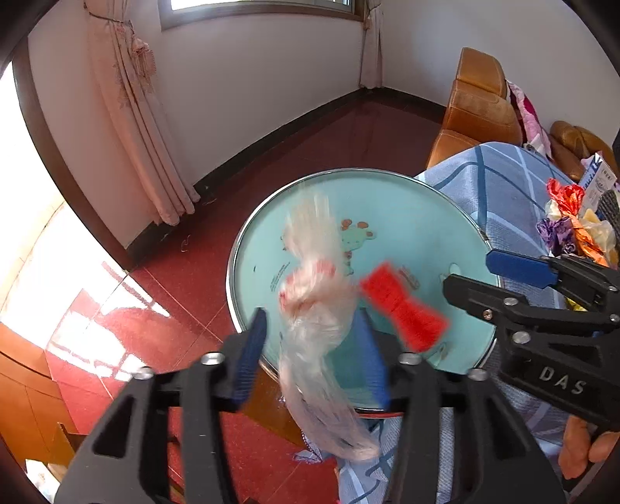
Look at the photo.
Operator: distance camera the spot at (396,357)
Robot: 76 millimeters
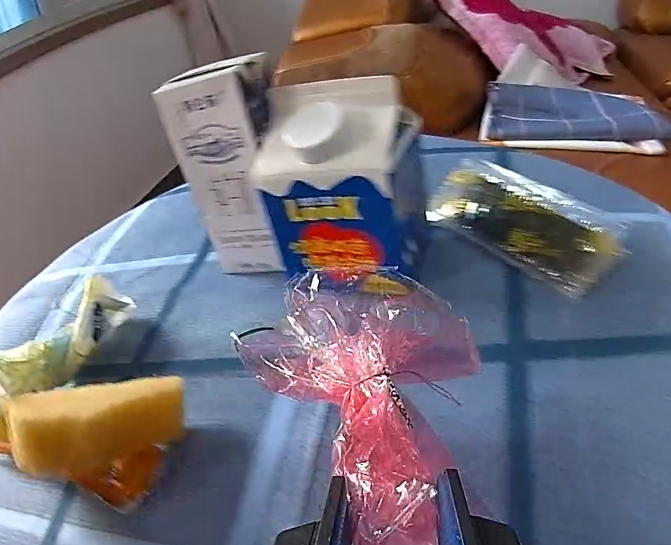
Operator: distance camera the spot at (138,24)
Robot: 1834 millimeters
